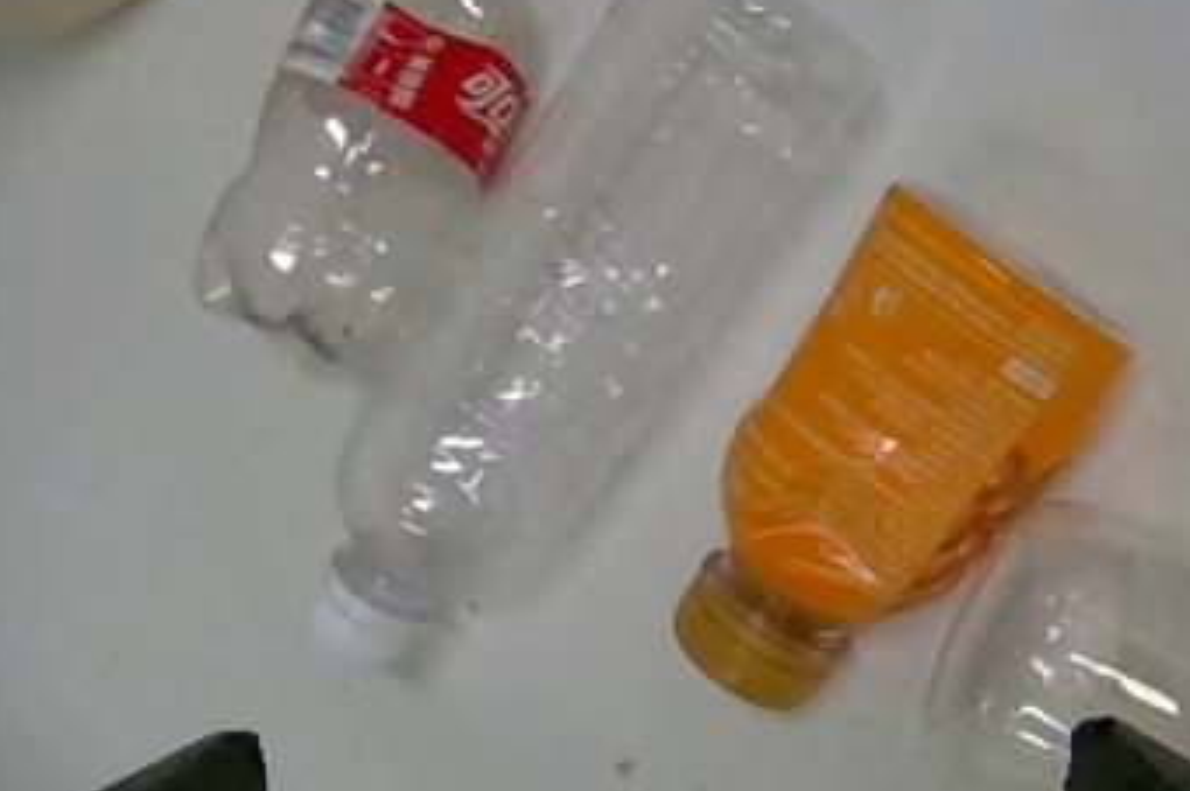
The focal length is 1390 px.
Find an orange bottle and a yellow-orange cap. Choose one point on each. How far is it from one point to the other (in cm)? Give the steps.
Orange bottle: pixel (953, 376), depth ≈ 27.4 cm
Yellow-orange cap: pixel (757, 645), depth ≈ 31.9 cm
Offset across the image ≈ 6.7 cm
Depth offset = 31.9 - 27.4 = 4.5 cm
Total distance = sqrt(offset across the image^2 + depth offset^2) = sqrt(6.7^2 + 4.5^2) = 8.1 cm
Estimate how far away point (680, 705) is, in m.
0.366
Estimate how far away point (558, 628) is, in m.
0.388
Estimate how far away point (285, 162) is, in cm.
37.8
